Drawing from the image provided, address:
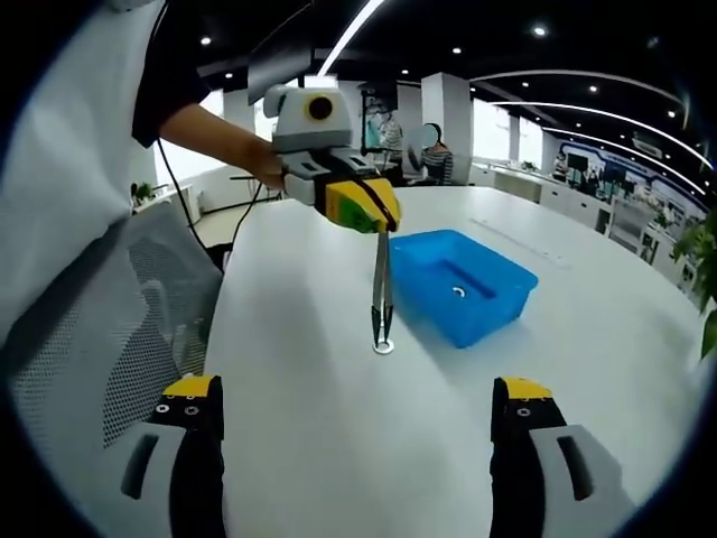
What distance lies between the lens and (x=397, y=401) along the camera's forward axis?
0.163m

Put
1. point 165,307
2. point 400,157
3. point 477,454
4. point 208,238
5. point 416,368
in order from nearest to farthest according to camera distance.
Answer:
point 477,454, point 416,368, point 165,307, point 400,157, point 208,238

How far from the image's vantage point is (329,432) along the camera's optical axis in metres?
0.142

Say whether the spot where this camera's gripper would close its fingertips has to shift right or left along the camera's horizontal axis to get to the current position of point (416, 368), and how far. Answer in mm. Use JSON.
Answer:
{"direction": "right", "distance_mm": 45}

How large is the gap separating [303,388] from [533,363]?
218 millimetres

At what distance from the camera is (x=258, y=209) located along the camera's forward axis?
0.736 m

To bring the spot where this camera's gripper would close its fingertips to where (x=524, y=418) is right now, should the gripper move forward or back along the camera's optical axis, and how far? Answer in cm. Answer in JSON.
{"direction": "back", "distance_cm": 6.4}

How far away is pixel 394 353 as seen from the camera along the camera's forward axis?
0.683 feet

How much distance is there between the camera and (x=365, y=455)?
125 mm

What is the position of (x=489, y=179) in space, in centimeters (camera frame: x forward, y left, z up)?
(274.7, -178.1, 130.7)

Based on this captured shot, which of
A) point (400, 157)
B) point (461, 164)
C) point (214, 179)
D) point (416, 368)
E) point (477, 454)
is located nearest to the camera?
point (477, 454)

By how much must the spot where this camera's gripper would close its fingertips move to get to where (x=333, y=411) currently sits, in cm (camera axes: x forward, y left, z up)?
(3.2, 2.5, -4.3)

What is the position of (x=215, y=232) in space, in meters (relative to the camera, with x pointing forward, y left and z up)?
(2.823, 2.015, 0.581)

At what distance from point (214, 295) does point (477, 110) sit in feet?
19.299

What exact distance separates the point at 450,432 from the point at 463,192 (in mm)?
986

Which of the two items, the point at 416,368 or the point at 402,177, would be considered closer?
the point at 416,368

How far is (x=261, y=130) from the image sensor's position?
3539 mm

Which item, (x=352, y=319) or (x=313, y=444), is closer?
(x=313, y=444)

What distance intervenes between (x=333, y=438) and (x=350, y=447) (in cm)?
1.4

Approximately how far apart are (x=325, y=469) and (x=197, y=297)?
29.4 centimetres

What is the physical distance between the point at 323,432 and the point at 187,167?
497.4 centimetres

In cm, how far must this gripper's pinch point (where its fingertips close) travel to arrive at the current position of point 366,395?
5.7

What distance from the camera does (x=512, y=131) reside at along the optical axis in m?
4.290

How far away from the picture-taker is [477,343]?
0.688 feet

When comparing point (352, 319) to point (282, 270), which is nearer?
point (352, 319)

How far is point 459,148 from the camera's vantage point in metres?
3.755

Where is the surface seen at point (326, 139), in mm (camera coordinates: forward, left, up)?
(200, 32, 129)
